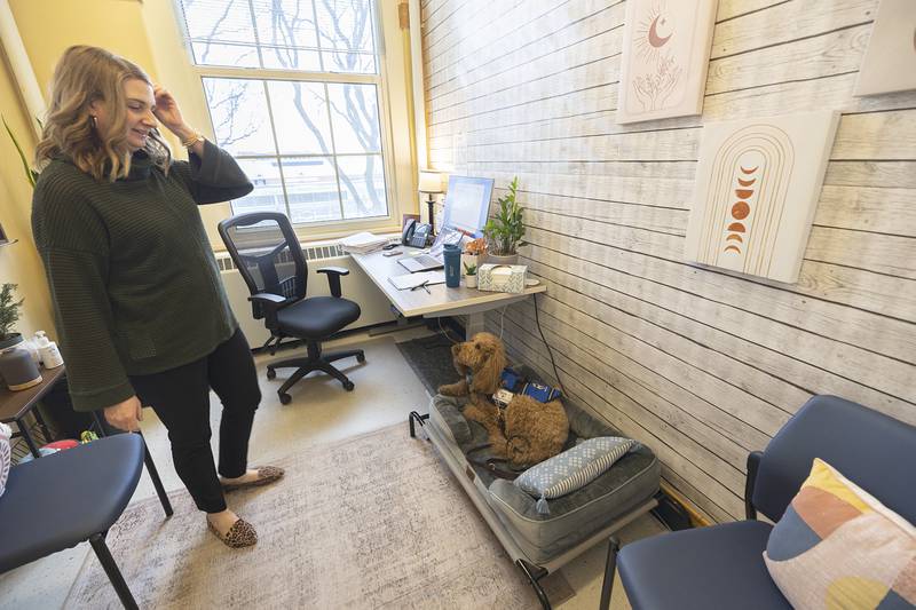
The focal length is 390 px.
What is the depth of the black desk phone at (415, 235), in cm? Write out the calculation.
Edge pixels: (402, 234), (432, 234)
Real size parallel to the image plane ≈ 23.1 cm
Size in the image = 432 - 402 = 30 px
Distance from the camera = focal length · real size / size in the image = 390 · 23.1 / 30 = 300.3 cm
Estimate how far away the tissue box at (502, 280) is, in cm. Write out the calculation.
Edge pixels: (477, 277), (526, 279)
Real size parallel to the image plane ≈ 24.0 cm
Size in the image = √((526 - 477)² + (279 - 277)²) = 49 px
Distance from the camera = focal length · real size / size in the image = 390 · 24.0 / 49 = 191.0 cm
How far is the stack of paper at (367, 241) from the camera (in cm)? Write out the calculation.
Edge pixels: (341, 249), (386, 237)
Real size parallel to the image plane ≈ 34.2 cm
Size in the image = √((386 - 341)² + (249 - 237)²) = 47 px
Distance from the camera = focal length · real size / size in the image = 390 · 34.2 / 47 = 283.8 cm
